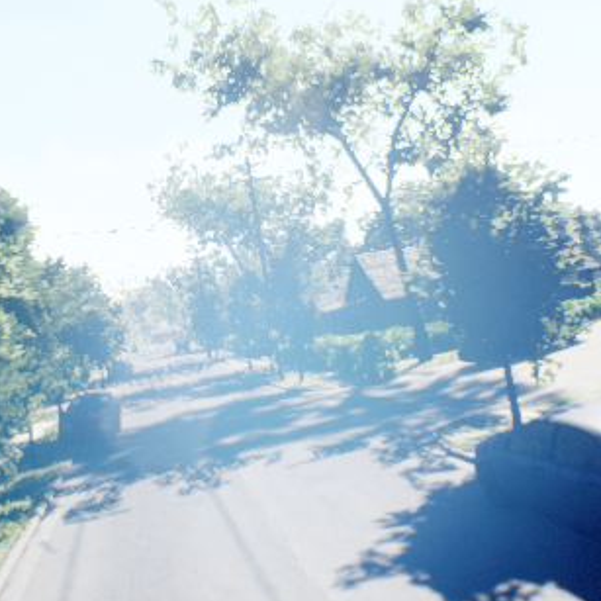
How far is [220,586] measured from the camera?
876 centimetres

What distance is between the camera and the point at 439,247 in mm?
13498

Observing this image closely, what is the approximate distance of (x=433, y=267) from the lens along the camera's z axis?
43.2 ft

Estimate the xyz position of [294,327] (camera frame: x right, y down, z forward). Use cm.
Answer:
(-47, 117, 2989)

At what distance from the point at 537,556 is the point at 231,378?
105ft

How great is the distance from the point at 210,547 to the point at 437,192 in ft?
26.8

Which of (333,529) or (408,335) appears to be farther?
(408,335)

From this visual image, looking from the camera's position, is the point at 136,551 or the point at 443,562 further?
the point at 136,551

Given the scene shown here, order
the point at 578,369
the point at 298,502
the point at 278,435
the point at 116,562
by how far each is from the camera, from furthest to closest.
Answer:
the point at 578,369
the point at 278,435
the point at 298,502
the point at 116,562

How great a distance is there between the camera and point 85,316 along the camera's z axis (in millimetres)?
24841

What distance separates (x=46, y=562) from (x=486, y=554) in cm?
695

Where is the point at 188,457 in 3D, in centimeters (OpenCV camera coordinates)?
(-319, 425, 1748)

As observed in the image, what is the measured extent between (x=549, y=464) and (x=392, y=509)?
10.1 ft

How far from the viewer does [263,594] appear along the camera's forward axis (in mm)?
8380

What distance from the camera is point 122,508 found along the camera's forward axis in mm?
13249

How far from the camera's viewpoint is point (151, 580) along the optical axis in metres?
9.23

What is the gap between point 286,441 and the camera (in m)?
17.8

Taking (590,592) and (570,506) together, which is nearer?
(590,592)

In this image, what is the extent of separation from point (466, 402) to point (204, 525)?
436 inches

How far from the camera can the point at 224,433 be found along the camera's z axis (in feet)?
67.0

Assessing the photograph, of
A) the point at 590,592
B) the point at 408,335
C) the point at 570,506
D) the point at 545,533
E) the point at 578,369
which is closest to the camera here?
the point at 590,592

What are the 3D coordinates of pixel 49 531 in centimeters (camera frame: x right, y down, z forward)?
(-498, 448, 1223)

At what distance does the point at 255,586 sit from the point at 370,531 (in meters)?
2.27
